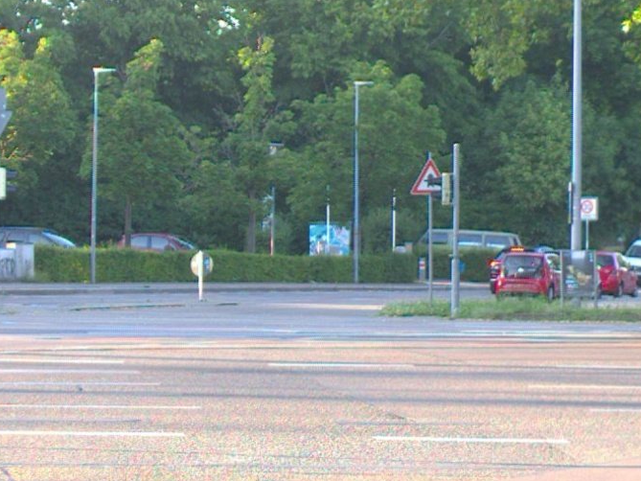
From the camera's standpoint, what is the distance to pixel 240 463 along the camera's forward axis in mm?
22908

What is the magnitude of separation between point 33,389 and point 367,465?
7.52 metres

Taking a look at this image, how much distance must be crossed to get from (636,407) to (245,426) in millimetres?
4454

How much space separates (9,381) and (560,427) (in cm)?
648

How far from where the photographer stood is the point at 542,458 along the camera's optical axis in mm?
24241

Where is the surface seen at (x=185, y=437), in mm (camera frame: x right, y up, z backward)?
(-1021, -1480, -24787)

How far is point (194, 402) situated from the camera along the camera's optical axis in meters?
28.5

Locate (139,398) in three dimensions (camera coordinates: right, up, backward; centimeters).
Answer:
(-160, -138, -2884)

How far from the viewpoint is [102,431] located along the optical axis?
25.3m

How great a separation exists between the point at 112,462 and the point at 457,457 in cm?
283

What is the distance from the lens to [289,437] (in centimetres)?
2505

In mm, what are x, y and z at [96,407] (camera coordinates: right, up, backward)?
(-1892, -1403, -27700)

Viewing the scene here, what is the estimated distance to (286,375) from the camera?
32.6m

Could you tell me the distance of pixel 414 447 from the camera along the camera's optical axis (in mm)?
24516

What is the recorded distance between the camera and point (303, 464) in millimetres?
22921

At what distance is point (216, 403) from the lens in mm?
28637
